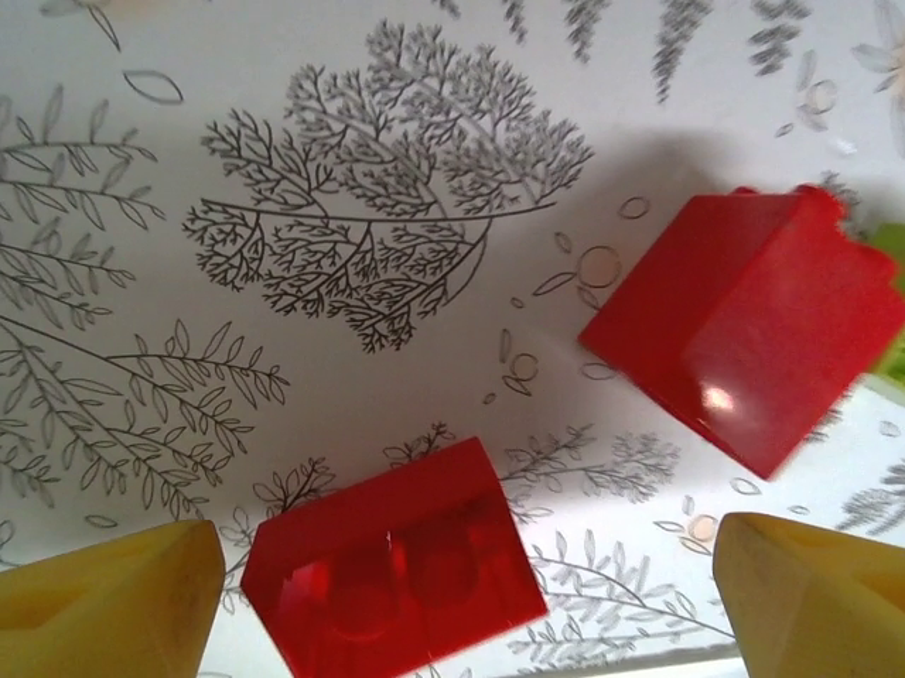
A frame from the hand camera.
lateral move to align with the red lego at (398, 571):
Left: 0.5 in.
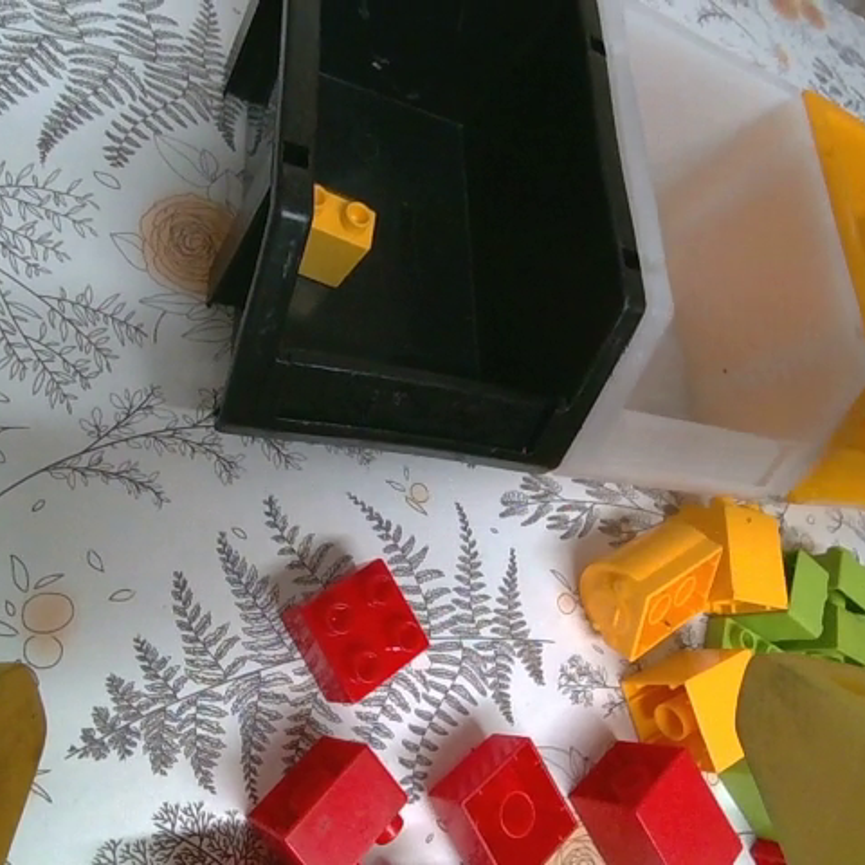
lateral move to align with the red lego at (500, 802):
Right: 1.4 in.
